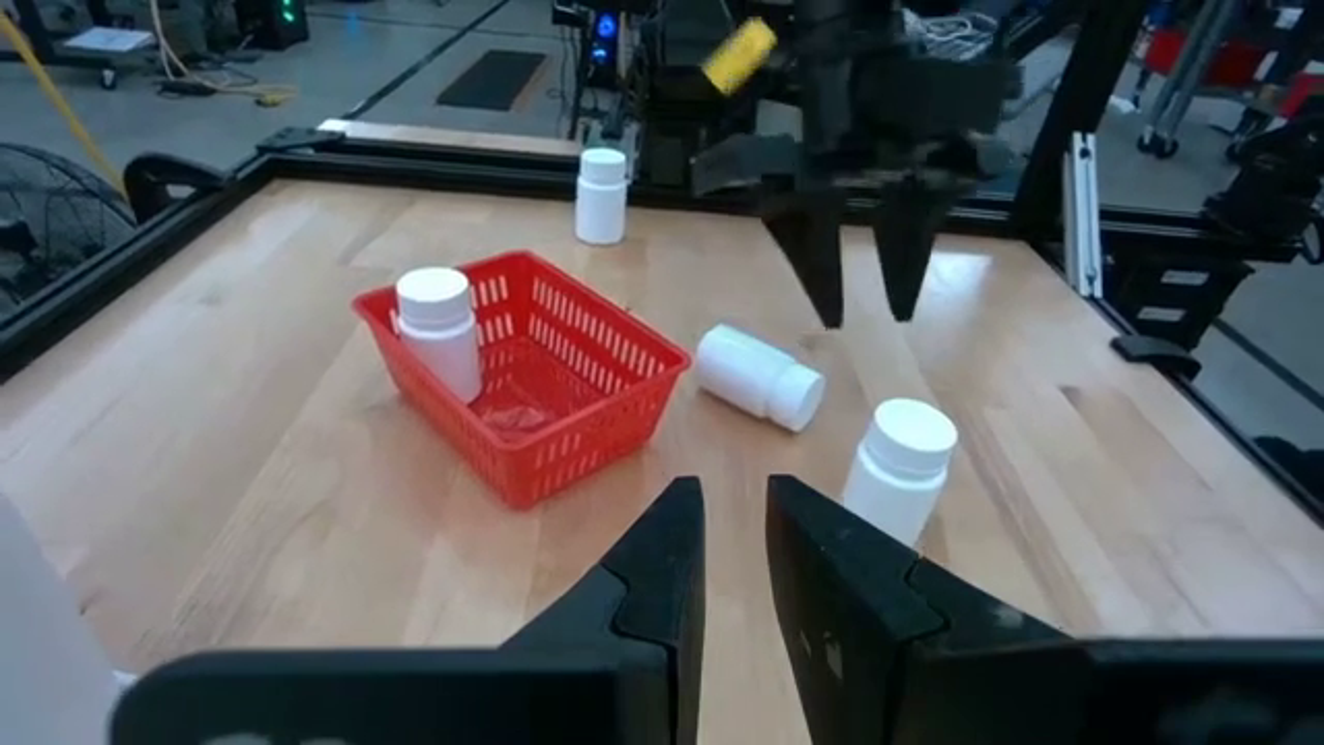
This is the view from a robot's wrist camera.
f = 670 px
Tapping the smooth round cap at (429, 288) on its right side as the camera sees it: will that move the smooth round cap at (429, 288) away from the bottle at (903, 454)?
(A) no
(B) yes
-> B
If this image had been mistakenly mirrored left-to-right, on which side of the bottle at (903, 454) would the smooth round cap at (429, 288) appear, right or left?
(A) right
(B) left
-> A
